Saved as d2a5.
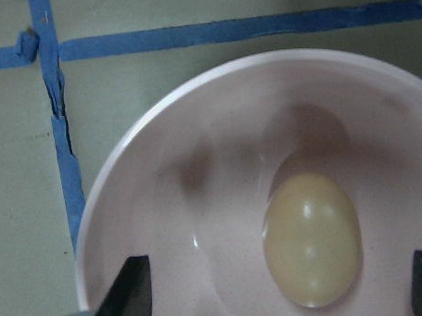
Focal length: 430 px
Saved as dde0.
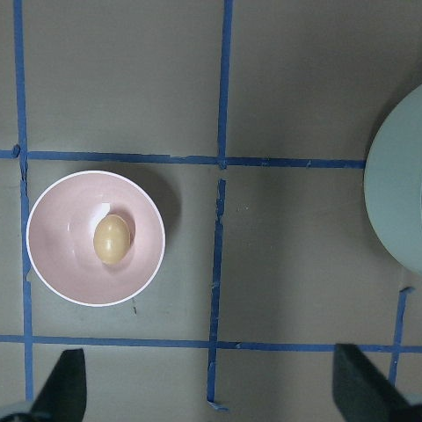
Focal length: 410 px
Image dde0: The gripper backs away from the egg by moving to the right.
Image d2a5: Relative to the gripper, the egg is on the right.
